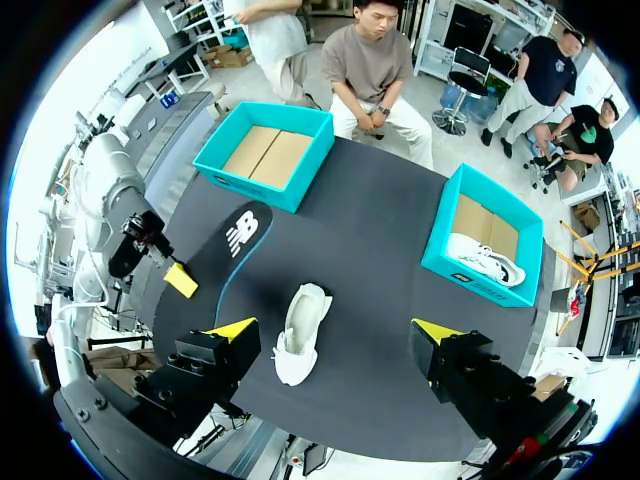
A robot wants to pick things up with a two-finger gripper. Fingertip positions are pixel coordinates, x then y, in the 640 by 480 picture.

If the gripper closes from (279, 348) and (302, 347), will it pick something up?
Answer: Yes

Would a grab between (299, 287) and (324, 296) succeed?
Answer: No

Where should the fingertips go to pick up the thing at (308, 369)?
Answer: [[279, 332], [318, 342]]

